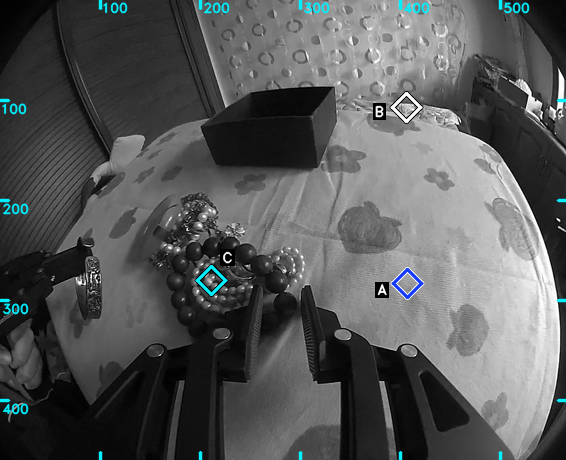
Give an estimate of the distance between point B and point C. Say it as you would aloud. One thousand three hundred seventeen millimetres.
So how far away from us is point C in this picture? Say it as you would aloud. One hundred thirty-four millimetres.
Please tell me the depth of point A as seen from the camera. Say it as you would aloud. One hundred twenty-one millimetres.
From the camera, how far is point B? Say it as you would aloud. Nine hundred ten millimetres.
